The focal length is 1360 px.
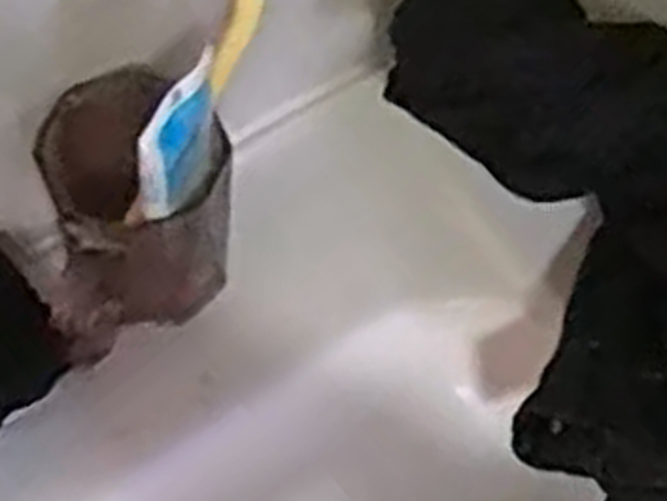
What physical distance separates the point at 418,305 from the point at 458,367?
0.120 feet

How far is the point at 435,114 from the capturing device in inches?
23.25

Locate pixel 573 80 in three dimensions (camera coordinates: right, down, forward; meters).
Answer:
(0.104, -0.074, 0.580)

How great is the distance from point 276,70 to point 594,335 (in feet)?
0.68

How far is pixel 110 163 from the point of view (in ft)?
1.96

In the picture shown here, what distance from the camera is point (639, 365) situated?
57.0 cm

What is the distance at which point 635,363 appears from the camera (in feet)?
1.87

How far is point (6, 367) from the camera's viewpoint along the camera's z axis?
558 millimetres

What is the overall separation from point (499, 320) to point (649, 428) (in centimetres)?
11.3

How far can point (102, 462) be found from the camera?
60.9 cm

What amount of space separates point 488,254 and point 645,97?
114 mm

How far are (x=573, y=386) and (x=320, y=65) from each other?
215mm

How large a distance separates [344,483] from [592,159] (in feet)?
0.63

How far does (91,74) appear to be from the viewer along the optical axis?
1.927ft

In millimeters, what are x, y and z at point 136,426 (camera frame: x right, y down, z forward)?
(-86, 77, 616)

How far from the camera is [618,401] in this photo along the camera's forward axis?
1.868 feet

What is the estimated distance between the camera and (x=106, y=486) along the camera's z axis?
0.61 meters

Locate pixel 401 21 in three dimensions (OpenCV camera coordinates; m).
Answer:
(0.029, -0.100, 0.588)
